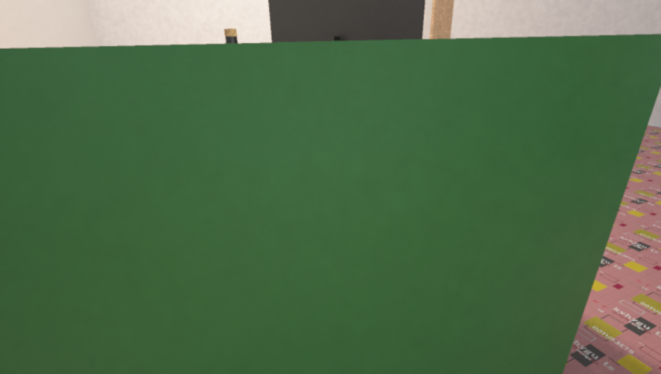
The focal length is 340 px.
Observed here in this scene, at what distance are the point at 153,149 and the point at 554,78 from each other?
52.4 centimetres

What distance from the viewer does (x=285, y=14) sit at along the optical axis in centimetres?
107.6

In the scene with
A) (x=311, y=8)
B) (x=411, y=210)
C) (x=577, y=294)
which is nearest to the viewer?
(x=411, y=210)

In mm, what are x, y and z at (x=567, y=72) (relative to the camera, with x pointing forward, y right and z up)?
(488, 341, 166)

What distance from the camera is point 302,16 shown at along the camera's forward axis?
103.4 cm

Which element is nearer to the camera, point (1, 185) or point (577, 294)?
point (1, 185)

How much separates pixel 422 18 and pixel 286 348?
0.752 metres

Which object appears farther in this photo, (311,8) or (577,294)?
(311,8)

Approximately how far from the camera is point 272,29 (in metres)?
1.137

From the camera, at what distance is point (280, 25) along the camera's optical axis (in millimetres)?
1107

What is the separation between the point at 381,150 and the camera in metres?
0.405

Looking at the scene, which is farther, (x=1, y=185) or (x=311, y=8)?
(x=311, y=8)

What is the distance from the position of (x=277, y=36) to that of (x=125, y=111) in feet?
3.119

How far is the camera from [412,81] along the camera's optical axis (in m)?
0.389

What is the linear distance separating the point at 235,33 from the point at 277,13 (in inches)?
12.85

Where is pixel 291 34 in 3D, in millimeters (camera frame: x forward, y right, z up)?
(1087, -126, 489)

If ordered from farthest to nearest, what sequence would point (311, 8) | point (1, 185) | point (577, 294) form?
point (311, 8), point (577, 294), point (1, 185)

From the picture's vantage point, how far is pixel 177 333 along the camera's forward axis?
38.0 cm

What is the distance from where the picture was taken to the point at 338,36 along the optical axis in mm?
965

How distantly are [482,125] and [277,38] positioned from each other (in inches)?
34.59

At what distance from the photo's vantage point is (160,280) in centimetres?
35.0

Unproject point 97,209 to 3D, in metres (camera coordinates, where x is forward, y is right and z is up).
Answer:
(0.303, -0.208, -0.020)

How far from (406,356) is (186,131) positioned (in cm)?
50.0
